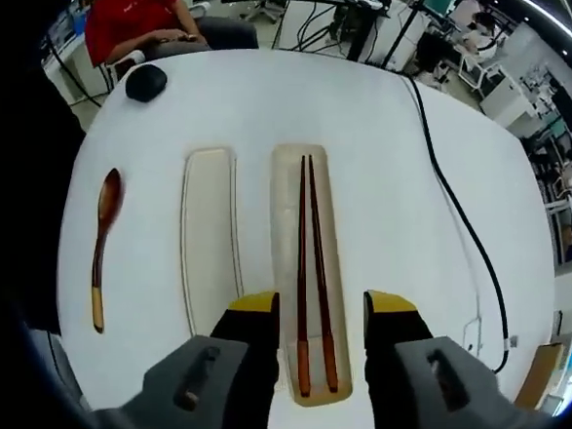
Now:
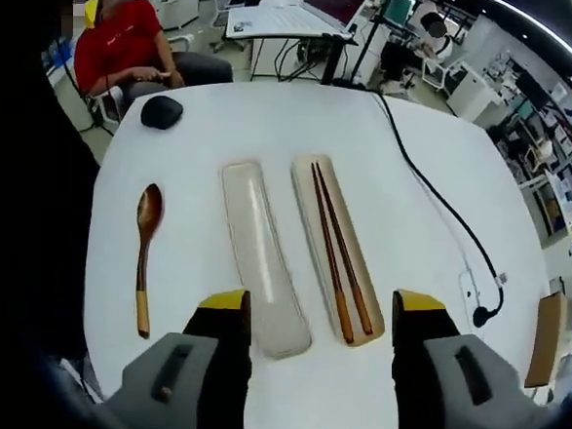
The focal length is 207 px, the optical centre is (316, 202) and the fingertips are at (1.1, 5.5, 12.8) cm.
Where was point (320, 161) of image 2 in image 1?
[314, 154]
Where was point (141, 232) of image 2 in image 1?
[99, 223]
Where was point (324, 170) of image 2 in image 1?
[318, 166]
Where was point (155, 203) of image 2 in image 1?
[113, 191]
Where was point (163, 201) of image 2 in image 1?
[121, 189]
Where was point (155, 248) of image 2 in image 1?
[111, 242]
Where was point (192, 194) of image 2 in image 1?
[156, 181]
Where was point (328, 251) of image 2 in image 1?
[300, 270]
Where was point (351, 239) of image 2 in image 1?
[332, 259]
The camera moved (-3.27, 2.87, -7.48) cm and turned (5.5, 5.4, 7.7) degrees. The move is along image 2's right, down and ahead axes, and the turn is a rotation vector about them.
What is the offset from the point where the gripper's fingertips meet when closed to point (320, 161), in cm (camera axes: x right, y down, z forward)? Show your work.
Same point in image 1: (314, 154)
Lens distortion: small
Corrected for the turn = (314, 154) rotated by (-5.5, -5.4, -7.7) degrees = (290, 176)
Disparity in x = 290 − 320 = -30 px
Pixels from centre = 290 − 316 = -26 px
Depth = (focal length × move right − pixels from centre × move ahead) / disparity = (207 × (-3.27) − (-26) × (-7.48)) / (-30) = (-676.89 − 194.48) / (-30) = -871.37 / (-30) = 29.0 cm
Right of the camera = (x − centre x) × depth / focal length = (320 − 316) × 29.0 / 207 = 0.6 cm
Down from the camera = (y − centre y) × depth / focal length = (161 − 202) × 29.0 / 207 = -5.7 cm
From the fingertips = (right, down, depth) − fingertips = (0.6, -5.7, 29.0) − (1.1, 5.5, 12.8) = (-0.5, -11.2, 16.2) cm
Between the fingers? no
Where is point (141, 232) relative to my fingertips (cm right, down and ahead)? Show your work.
Same point in image 1: (99, 223)
Lens distortion: too large to triangulate
Depth ≈ 17.9 cm
Right of the camera ≈ -20.9 cm
Down from the camera ≈ 3.6 cm
From the fingertips = (right, down, depth) − fingertips = (-20.9, 3.6, 17.9) − (1.1, 5.5, 12.8) = (-22.0, -1.9, 5.1) cm
Between the fingers? no
